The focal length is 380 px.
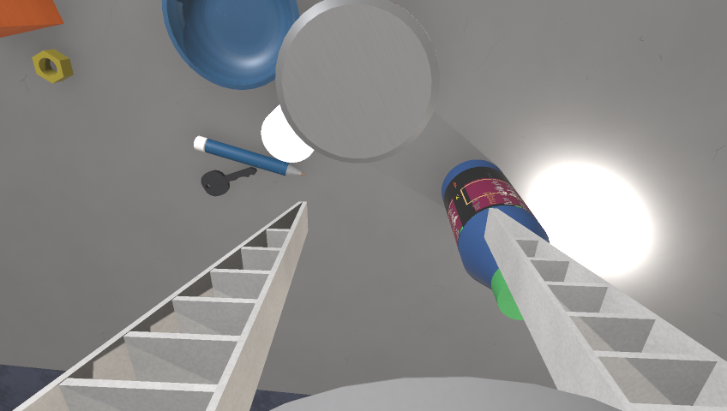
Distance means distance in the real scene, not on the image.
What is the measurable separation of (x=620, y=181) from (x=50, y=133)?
450mm

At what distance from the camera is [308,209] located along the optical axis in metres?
0.324

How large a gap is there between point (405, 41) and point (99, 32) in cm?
23.4

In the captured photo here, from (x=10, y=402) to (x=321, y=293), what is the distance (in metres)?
1.909

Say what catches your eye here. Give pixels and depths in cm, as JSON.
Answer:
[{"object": "bottle", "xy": [469, 221], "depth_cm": 23.3}, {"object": "key", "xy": [222, 180], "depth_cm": 31.1}, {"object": "nut", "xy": [46, 68], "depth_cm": 27.5}, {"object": "can", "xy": [357, 79], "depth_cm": 16.7}, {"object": "bowl", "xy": [230, 38], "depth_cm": 26.1}, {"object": "pen", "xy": [245, 157], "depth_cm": 29.3}]

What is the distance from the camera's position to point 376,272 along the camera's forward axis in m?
0.351

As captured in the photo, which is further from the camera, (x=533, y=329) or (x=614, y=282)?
(x=614, y=282)

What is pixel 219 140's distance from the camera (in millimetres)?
299

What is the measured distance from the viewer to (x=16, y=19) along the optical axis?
0.231m

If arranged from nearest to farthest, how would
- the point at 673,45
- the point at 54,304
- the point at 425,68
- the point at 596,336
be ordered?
the point at 596,336
the point at 425,68
the point at 673,45
the point at 54,304

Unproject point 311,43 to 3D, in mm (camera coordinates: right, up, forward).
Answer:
(-22, 68, 162)

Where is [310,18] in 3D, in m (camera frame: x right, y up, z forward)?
(-0.022, 0.077, 0.158)

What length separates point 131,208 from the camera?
33.1 centimetres

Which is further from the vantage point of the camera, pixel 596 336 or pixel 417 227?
pixel 417 227

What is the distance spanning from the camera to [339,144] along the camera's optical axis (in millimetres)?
181

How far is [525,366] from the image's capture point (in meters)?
0.399

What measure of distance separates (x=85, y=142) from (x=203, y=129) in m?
0.099

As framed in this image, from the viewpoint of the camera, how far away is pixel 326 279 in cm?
35.8
